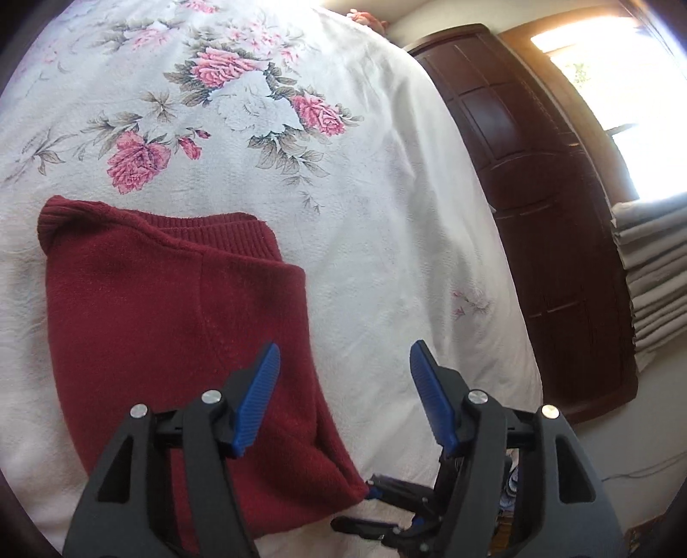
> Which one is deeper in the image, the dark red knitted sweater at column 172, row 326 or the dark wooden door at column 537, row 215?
dark wooden door
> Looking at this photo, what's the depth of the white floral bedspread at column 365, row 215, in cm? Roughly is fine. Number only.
40
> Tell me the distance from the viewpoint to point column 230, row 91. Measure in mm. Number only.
294
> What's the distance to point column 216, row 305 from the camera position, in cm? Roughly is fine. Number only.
19
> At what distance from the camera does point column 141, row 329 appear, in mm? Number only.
142
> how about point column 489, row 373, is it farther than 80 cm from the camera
No.
